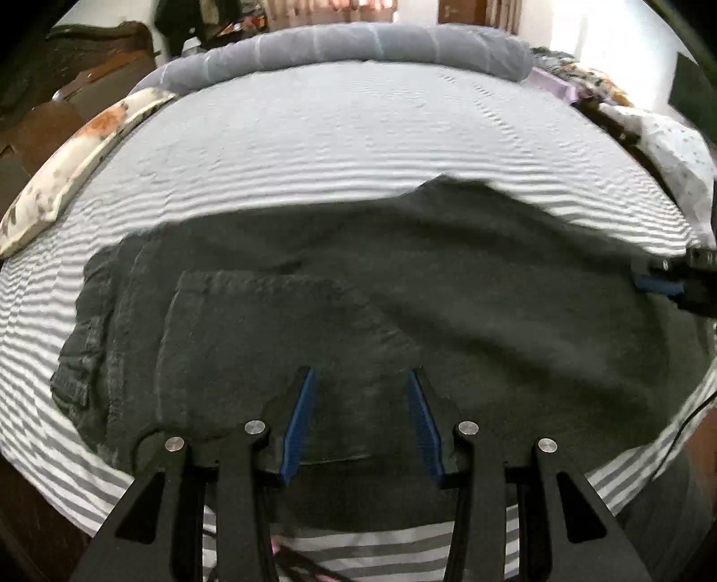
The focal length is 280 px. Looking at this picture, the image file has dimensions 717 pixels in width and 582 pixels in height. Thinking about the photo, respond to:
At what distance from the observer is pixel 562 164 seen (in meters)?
0.278

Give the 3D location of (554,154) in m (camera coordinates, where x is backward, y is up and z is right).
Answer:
(-0.292, 0.223, 0.293)

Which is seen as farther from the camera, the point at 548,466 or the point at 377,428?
the point at 377,428

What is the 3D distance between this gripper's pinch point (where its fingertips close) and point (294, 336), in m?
0.042

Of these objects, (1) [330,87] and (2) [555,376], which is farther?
(1) [330,87]

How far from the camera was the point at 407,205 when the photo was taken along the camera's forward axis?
19.8 cm

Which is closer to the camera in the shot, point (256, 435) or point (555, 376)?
point (256, 435)

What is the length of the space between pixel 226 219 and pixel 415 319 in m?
0.160

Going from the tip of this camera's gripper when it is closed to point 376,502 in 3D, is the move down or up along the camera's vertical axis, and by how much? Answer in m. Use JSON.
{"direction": "down", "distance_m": 0.058}

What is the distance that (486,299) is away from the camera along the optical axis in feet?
0.529

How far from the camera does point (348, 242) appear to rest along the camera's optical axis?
0.182 m

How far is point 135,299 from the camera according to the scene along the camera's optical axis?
15.0 centimetres

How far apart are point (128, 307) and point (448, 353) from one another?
217mm

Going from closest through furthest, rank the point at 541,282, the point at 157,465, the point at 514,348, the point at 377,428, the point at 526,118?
1. the point at 157,465
2. the point at 377,428
3. the point at 514,348
4. the point at 541,282
5. the point at 526,118

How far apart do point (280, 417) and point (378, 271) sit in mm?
112

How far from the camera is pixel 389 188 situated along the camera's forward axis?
0.712ft

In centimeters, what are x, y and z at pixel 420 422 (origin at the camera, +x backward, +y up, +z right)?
(-9.0, -4.2, 2.1)

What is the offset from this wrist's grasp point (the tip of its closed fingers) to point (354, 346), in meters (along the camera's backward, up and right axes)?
(-0.014, 0.012, -0.003)

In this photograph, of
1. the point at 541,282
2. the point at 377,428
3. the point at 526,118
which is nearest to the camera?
the point at 377,428

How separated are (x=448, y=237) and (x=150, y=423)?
22.7 centimetres

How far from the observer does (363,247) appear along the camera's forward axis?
18.0cm

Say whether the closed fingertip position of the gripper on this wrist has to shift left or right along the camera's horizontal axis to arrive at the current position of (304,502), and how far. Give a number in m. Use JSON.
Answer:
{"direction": "left", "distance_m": 0.025}

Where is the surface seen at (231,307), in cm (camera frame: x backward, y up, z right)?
(-15.3, -0.3, -7.7)

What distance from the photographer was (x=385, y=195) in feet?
0.694

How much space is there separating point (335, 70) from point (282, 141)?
0.481m

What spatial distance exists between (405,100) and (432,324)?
0.399 meters

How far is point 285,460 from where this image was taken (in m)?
0.065
